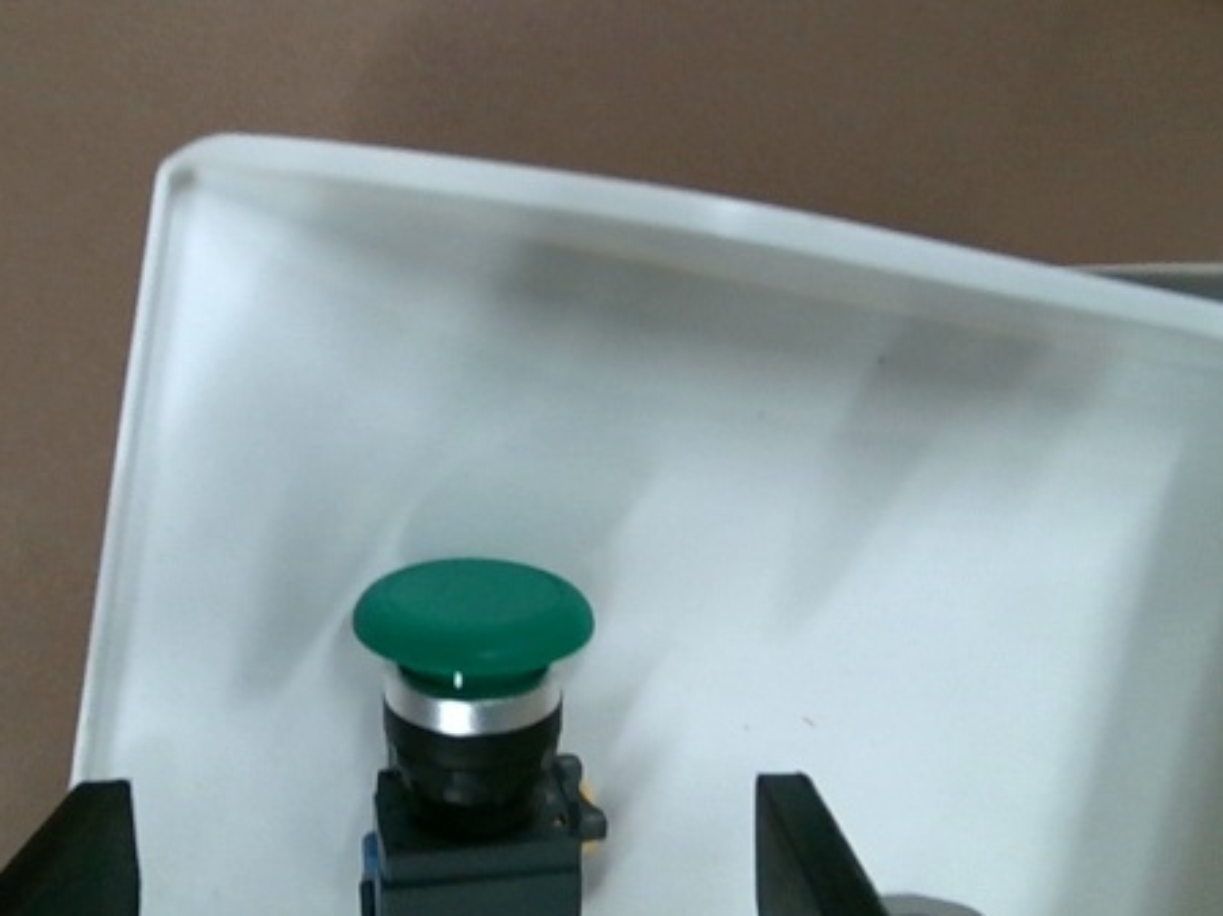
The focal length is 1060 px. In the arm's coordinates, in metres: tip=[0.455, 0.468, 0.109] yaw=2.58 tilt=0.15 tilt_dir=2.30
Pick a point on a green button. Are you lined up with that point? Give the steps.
Green button: at (474, 626)
Where the gripper would land: (440, 770)
Gap right in the image ≈ 0.006 m
Gap up in the image ≈ 0.024 m
Image right, in the arm's axes = (cos(yaw), sin(yaw)) = (cos(2.58), sin(2.58)) = (-0.846, 0.533)
Image up, in the arm's axes = (-sin(yaw), cos(yaw)) = (-0.533, -0.846)
Move = gap right × image right + gap up × image up = 0.006 × (-0.846, 0.533) + 0.024 × (-0.533, -0.846) = (-0.018, -0.017) m
New position = tip + move = (0.455, 0.468) + (-0.018, -0.017) = (0.437, 0.451) m
Distance to move = √((-0.018)² + (-0.017)²) = 0.025 m
Lined up (within 0.02 m)? 0.025 ≥ 0.02, so no
